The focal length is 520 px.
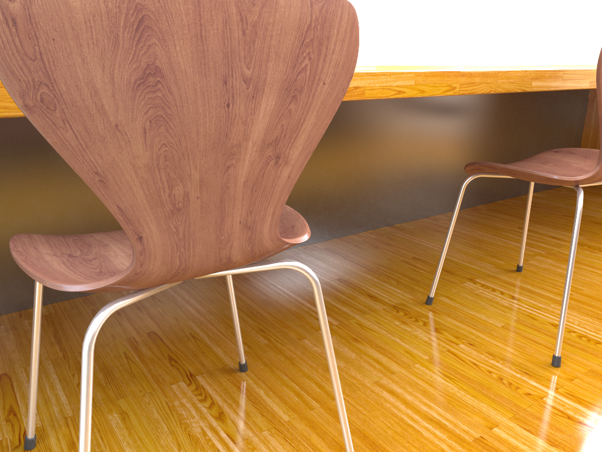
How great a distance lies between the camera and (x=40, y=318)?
0.81 metres

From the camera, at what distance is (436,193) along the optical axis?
2.18m

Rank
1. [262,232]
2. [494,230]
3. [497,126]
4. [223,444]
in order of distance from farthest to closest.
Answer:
[497,126]
[494,230]
[223,444]
[262,232]

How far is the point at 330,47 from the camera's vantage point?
0.60 meters

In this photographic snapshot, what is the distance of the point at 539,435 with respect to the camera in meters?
0.91

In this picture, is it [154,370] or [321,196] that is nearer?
[154,370]

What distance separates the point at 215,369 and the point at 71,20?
0.81 m

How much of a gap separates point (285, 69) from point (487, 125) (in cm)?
190

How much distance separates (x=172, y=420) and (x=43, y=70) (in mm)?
697

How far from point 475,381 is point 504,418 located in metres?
0.12

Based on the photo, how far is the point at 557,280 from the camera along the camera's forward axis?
1.56m

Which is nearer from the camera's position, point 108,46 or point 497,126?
point 108,46

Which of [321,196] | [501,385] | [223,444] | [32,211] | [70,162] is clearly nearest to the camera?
[70,162]

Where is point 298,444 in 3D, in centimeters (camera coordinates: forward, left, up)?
(89, 0, -37)

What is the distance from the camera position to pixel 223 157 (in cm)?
56

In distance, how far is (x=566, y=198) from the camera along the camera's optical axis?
2502 millimetres

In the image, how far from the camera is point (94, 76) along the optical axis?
462 millimetres

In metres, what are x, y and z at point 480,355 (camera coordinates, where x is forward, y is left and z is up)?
(1.16, -0.40, -0.29)

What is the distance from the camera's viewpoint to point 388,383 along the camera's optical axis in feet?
3.46

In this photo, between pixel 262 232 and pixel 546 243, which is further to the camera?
pixel 546 243

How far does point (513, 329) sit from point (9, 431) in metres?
1.09

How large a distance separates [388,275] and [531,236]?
2.31 feet

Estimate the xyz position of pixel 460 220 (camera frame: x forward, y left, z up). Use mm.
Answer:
(2144, -656, 23)
